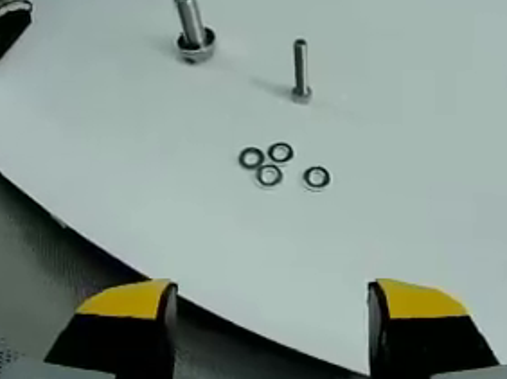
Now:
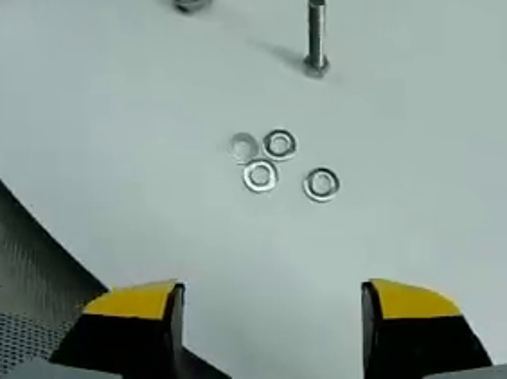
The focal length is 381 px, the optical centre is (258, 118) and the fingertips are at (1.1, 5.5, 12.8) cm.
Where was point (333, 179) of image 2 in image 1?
[324, 174]
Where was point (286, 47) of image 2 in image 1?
[277, 82]
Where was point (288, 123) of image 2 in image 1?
[285, 137]
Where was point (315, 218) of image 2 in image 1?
[315, 203]
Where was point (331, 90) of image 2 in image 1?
[319, 112]
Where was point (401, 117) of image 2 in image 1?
[374, 125]
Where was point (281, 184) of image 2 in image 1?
[284, 181]
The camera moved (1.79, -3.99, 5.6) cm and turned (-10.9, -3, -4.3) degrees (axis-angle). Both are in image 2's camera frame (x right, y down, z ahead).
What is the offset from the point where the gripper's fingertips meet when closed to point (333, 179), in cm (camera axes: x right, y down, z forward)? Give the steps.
Same point in image 1: (324, 174)
Lens distortion: small
Corrected for the turn = (324, 174) rotated by (10.9, 3, 4.3) degrees = (342, 107)
Disparity in y = 107 − 179 = -72 px
Pixels from centre = 107 − 118 = -11 px
Depth = (focal length × move down − pixels from centre × move ahead) / disparity = (381 × (-3.99) − (-11) × 5.6) / (-72) = (-1520.19 − (-61.6)) / (-72) = -1458.59 / (-72) = 20.3 cm
Right of the camera ≈ 4.1 cm
Down from the camera ≈ 3.4 cm
From the fingertips = (right, down, depth) − fingertips = (4.1, 3.4, 20.3) − (1.1, 5.5, 12.8) = (3.0, -2.1, 7.5) cm
Between the fingers? no
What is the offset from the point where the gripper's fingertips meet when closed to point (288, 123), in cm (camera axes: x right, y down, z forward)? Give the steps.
Same point in image 1: (285, 137)
Lens distortion: small
Corrected for the turn = (285, 137) rotated by (10.9, 3, 4.3) degrees = (307, 67)
Disparity in y = 67 − 123 = -56 px
Pixels from centre = 67 − 118 = -51 px
Depth = (focal length × move down − pixels from centre × move ahead) / disparity = (381 × (-3.99) − (-51) × 5.6) / (-56) = (-1520.19 − (-285.6)) / (-56) = -1234.59 / (-56) = 22.0 cm
Right of the camera = (x − centre x) × depth / focal length = (288 − 258) × 22.0 / 381 = 1.7 cm
Down from the camera = (y − centre y) × depth / focal length = (123 − 118) × 22.0 / 381 = 0.3 cm
From the fingertips = (right, down, depth) − fingertips = (1.7, 0.3, 22.0) − (1.1, 5.5, 12.8) = (0.6, -5.2, 9.2) cm
Between the fingers? no
